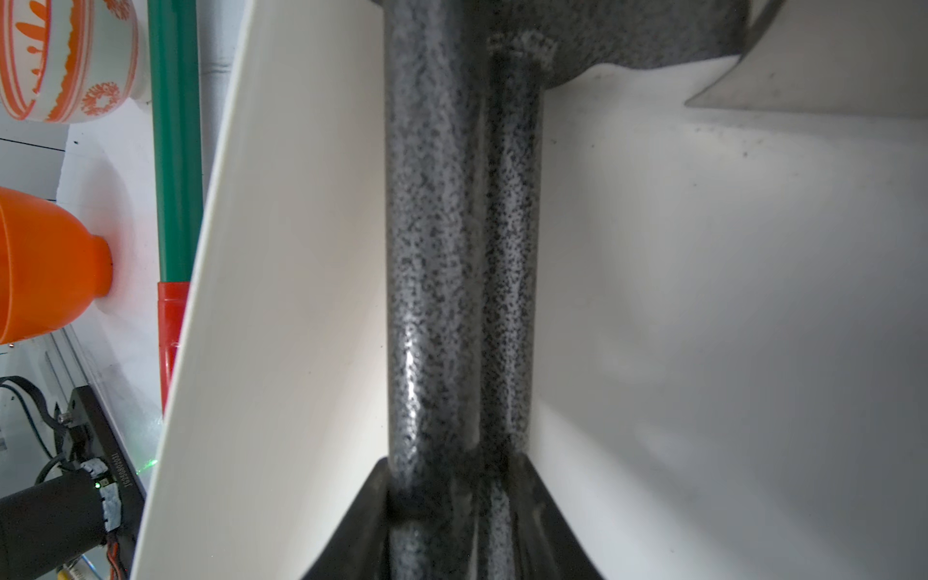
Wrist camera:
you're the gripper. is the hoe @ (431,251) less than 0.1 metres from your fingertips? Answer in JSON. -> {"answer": true}
